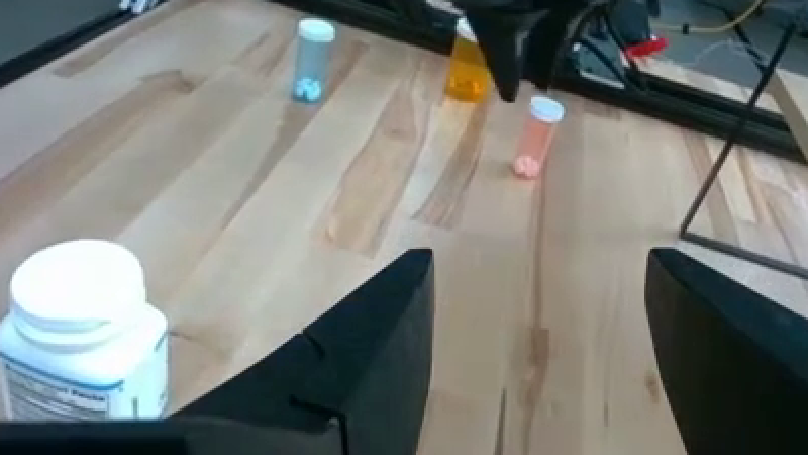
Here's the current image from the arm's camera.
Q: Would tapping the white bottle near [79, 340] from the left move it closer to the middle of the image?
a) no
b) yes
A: b
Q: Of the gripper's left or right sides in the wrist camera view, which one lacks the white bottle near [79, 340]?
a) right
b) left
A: a
